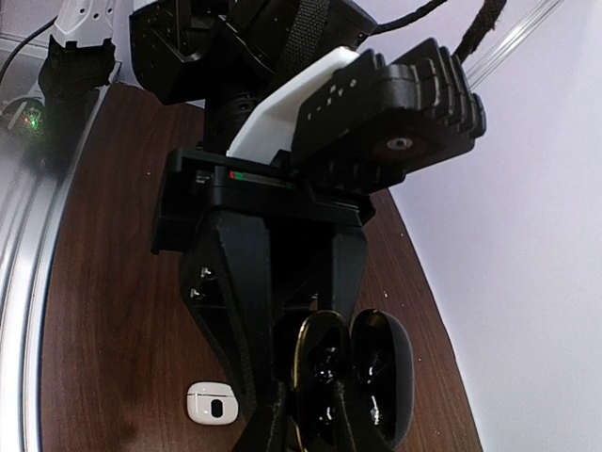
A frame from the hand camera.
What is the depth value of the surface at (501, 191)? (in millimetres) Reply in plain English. 609 millimeters from the camera.
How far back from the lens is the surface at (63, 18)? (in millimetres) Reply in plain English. Close to 218 millimeters.
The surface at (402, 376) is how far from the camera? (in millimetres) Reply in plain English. The surface at (402, 376) sits about 93 millimeters away.
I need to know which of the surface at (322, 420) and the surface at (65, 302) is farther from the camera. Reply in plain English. the surface at (65, 302)
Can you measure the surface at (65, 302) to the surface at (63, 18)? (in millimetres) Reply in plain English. Somewhere around 298 millimeters.
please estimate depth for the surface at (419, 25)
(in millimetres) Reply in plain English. 567 millimeters.
